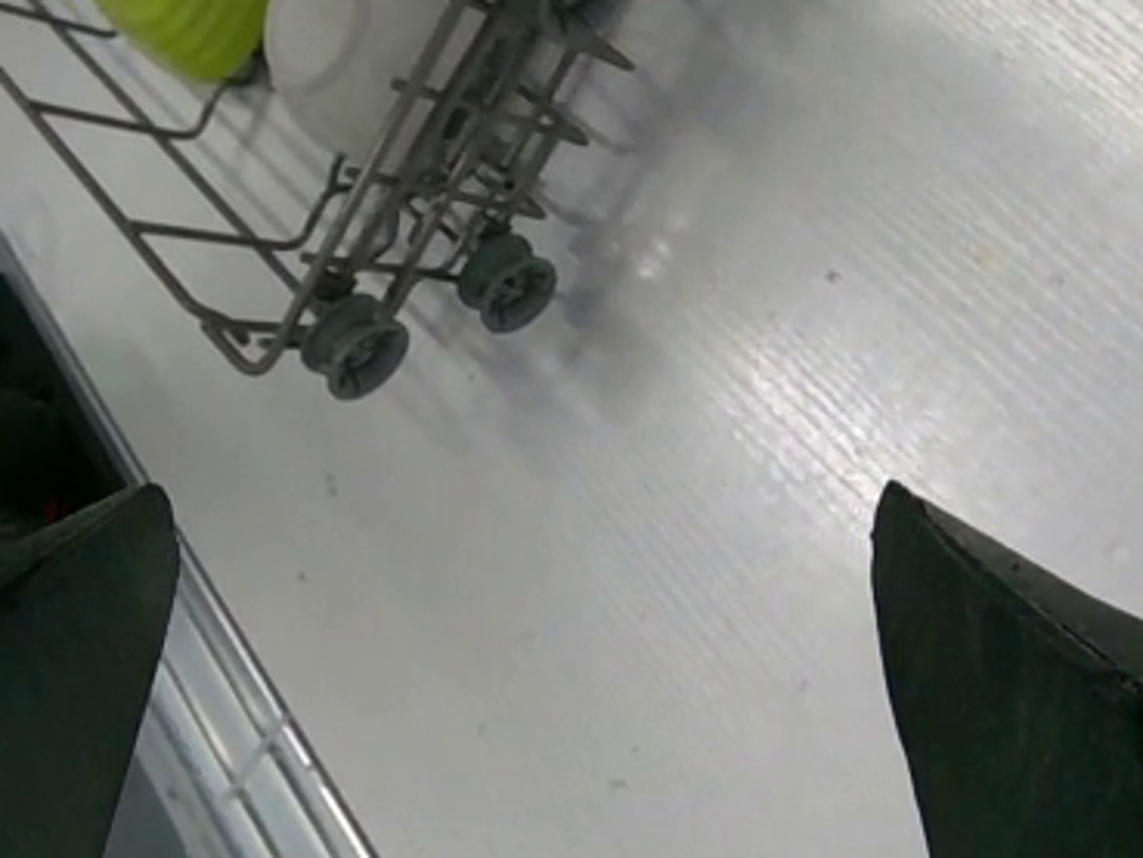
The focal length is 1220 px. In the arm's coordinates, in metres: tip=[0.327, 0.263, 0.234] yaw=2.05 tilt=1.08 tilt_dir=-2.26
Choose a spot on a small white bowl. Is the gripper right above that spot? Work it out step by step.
Small white bowl: pixel (354, 10)
Going straight down, the gripper lands at: (1039, 486)
Error right in the picture ≈ -0.204 m
Error up in the picture ≈ 0.157 m
Picture right, in the arm's axes = (cos(yaw), sin(yaw)) = (cos(2.05), sin(2.05)) = (-0.461, 0.887)
Picture up, in the arm's axes = (-sin(yaw), cos(yaw)) = (-0.887, -0.461)
Move = error right · picture right + error up · picture up = -0.204 · (-0.461, 0.887) + 0.157 · (-0.887, -0.461) = (-0.045, -0.253) m
New position = tip + move = (0.327, 0.263) + (-0.045, -0.253) = (0.282, 0.010) m
Length of the move = √((-0.045)² + (-0.253)²) = 0.257 m
Lined up (within 0.02 m)? 0.257 ≥ 0.02, so no
